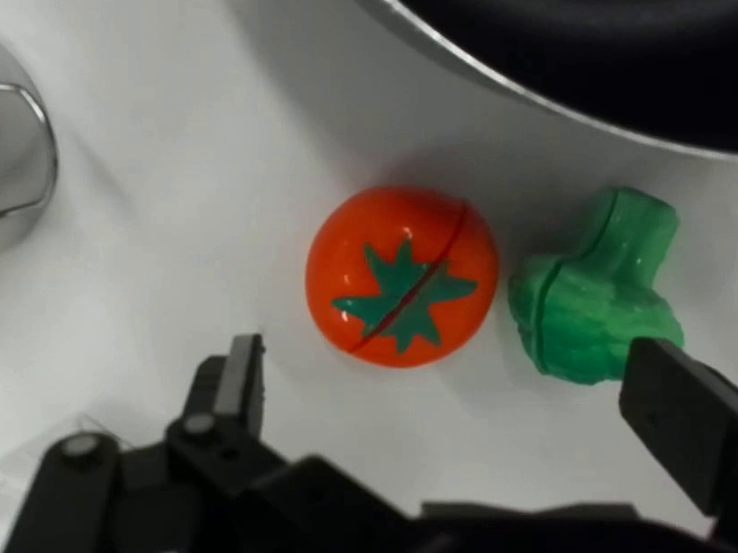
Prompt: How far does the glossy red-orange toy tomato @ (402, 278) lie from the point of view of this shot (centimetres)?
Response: Somewhere near 19.0cm.

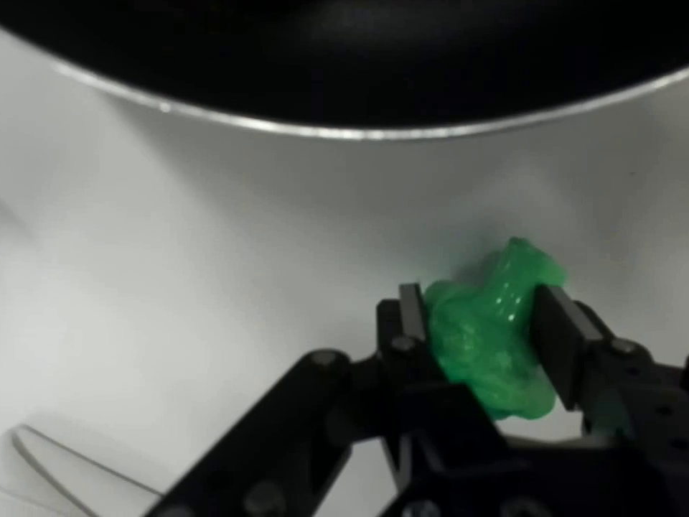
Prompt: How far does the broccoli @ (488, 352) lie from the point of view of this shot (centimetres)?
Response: Somewhere near 15.2cm.

